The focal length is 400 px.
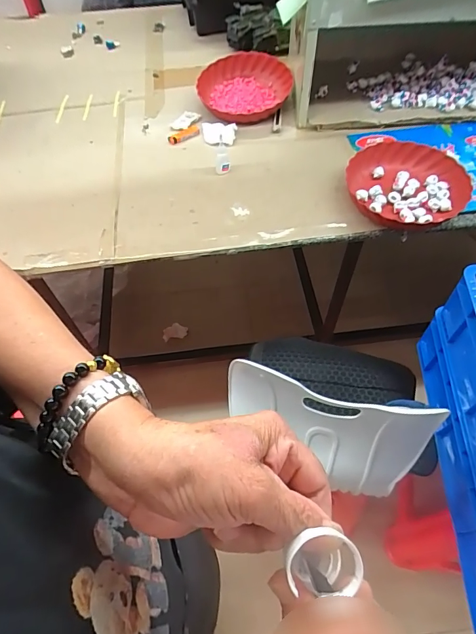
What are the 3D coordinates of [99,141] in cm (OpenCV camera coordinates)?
(-34.8, -43.9, 100.3)

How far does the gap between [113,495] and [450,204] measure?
86.2 centimetres

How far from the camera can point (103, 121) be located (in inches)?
42.03

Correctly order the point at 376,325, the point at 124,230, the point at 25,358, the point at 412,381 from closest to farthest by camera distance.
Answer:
the point at 25,358 → the point at 124,230 → the point at 412,381 → the point at 376,325

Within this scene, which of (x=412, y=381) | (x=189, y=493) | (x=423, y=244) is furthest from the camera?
(x=423, y=244)

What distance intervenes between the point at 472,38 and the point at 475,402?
989mm

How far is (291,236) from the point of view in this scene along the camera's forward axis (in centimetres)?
80.8

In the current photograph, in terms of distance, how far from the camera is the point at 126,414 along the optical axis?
0.206 metres

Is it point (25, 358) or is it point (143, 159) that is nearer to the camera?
point (25, 358)

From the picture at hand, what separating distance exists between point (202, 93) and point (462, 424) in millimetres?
994

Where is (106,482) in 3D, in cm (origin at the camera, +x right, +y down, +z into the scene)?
(-6.7, 8.5, 20.0)

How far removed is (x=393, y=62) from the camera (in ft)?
3.732

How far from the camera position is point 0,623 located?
157 mm

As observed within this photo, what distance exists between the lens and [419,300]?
5.482 feet

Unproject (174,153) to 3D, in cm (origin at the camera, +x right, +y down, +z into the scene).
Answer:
(-15.3, -39.4, 96.6)

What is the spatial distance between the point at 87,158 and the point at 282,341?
2.086 ft

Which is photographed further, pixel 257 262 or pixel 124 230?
pixel 257 262

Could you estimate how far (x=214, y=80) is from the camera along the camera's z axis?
1.080 meters

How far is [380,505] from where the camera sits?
1139 mm

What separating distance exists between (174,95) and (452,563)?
1386 mm

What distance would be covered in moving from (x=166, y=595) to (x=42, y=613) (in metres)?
0.147

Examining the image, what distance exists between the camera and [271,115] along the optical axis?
3.354 ft
